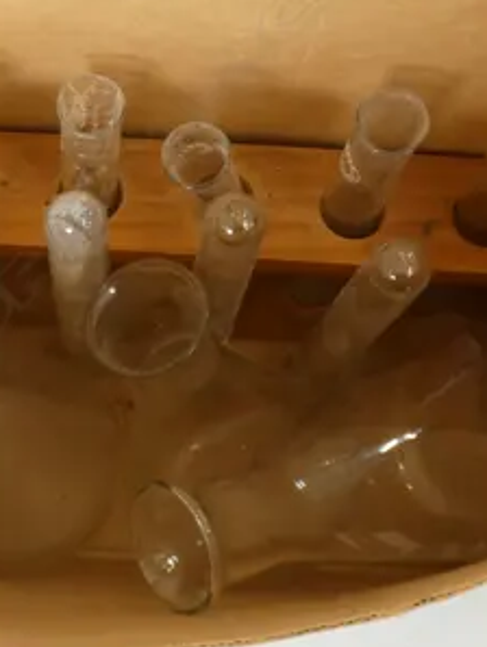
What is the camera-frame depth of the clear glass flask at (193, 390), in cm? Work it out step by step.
Edge pixels: (185, 266), (185, 488)
Real size across the view ≈ 6.9 cm
Size in pixels = 488 − 266 = 222 px
Focal length ≈ 1840 px
Depth = focal length × real size / size in pixels = 1840 × 6.9 / 222 = 57.2 cm
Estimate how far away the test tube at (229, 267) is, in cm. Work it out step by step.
Edge pixels: (243, 192), (218, 342)
Real size across the view ≈ 4.6 cm
Size in pixels = √((243 − 218)² + (342 − 192)²) = 152 px
Depth = focal length × real size / size in pixels = 1840 × 4.6 / 152 = 55.7 cm
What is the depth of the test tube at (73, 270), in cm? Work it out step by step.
Edge pixels: (75, 190), (80, 351)
Real size across the view ≈ 4.8 cm
Size in pixels = √((80 − 75)² + (351 − 190)²) = 161 px
Depth = focal length × real size / size in pixels = 1840 × 4.8 / 161 = 54.9 cm
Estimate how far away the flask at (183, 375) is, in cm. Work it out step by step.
Edge pixels: (149, 258), (209, 479)
Real size across the view ≈ 7.1 cm
Size in pixels = √((209 − 149)² + (479 − 258)²) = 229 px
Depth = focal length × real size / size in pixels = 1840 × 7.1 / 229 = 57.0 cm
